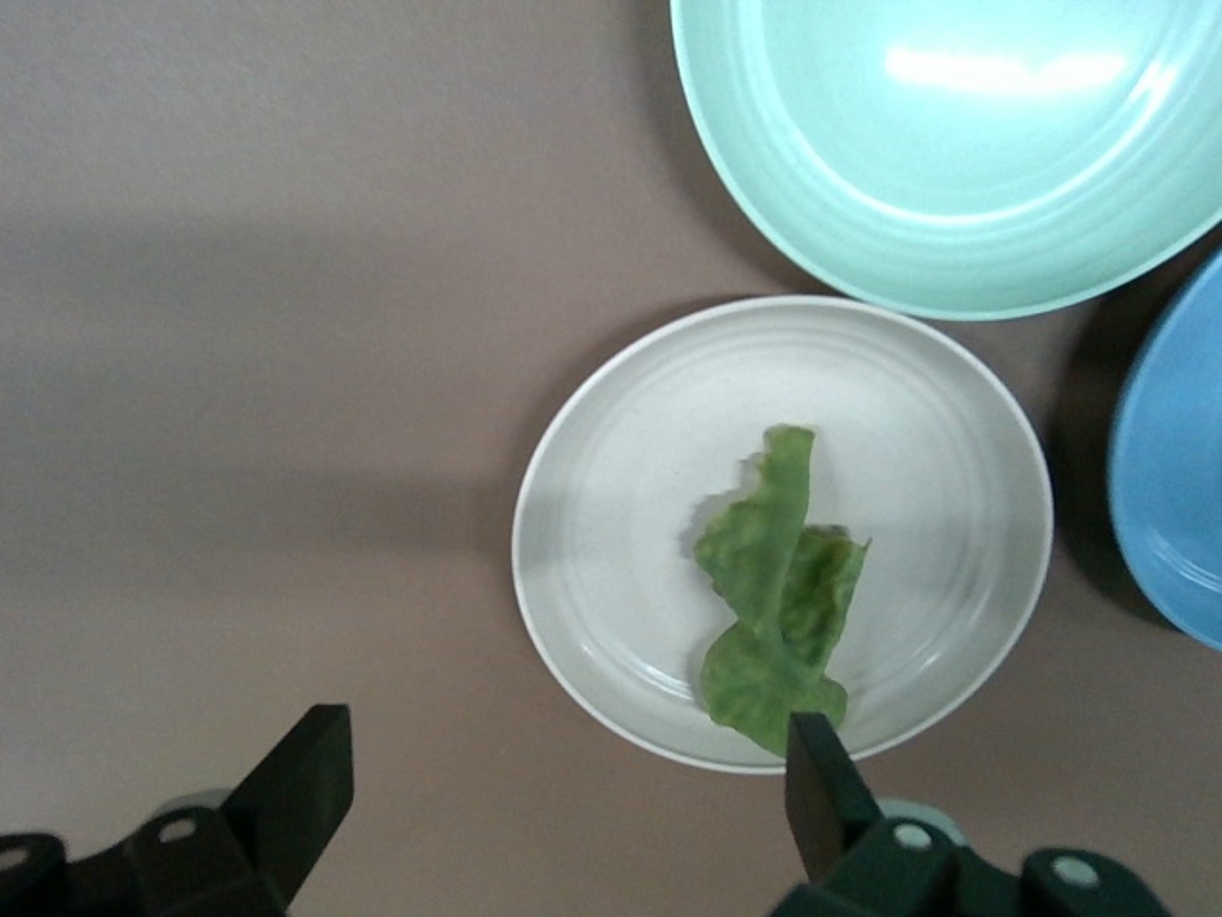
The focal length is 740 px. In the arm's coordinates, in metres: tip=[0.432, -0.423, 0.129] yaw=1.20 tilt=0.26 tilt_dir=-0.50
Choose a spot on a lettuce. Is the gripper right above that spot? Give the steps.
Lettuce: at (783, 572)
Where the gripper would land: (600, 510)
Offset right in the image ≈ 0.066 m
Offset up in the image ≈ -0.009 m
Image right, in the arm's axes = (cos(yaw), sin(yaw)) = (cos(1.20), sin(1.20)) = (0.362, 0.932)
Image up, in the arm's axes = (-sin(yaw), cos(yaw)) = (-0.932, 0.362)
Move = offset right · image right + offset up · image up = 0.066 · (0.362, 0.932) + (-0.009) · (-0.932, 0.362) = (0.032, 0.058) m
Goal = tip + move = (0.432, -0.423) + (0.032, 0.058) = (0.464, -0.365) m
Distance to move = √(0.032² + 0.058²) = 0.066 m
Lined up (within 0.02 m)? 0.066 ≥ 0.02, so no
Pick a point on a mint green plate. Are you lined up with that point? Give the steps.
Mint green plate: at (957, 161)
Where the gripper would land: (600, 510)
Offset right in the image ≈ 0.121 m
Offset up in the image ≈ 0.124 m
Image right, in the arm's axes = (cos(yaw), sin(yaw)) = (cos(1.20), sin(1.20)) = (0.362, 0.932)
Image up, in the arm's axes = (-sin(yaw), cos(yaw)) = (-0.932, 0.362)
Move = offset right · image right + offset up · image up = 0.121 · (0.362, 0.932) + 0.124 · (-0.932, 0.362) = (-0.072, 0.158) m
Goal = tip + move = (0.432, -0.423) + (-0.072, 0.158) = (0.360, -0.265) m
Distance to move = √((-0.072)² + 0.158²) = 0.174 m
Lined up (within 0.02 m)? 0.174 ≥ 0.02, so no
